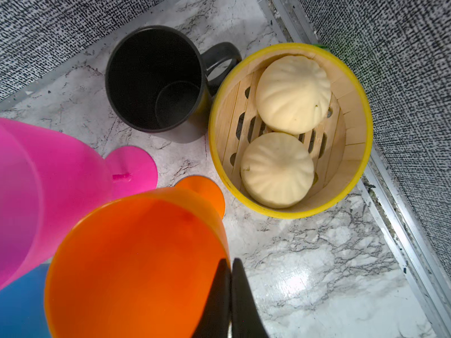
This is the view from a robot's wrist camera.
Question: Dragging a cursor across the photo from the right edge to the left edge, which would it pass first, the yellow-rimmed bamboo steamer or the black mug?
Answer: the yellow-rimmed bamboo steamer

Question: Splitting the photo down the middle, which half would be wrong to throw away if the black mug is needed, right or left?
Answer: left

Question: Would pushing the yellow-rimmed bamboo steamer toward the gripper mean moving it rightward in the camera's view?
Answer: no

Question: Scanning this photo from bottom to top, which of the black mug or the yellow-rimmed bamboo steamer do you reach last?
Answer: the black mug

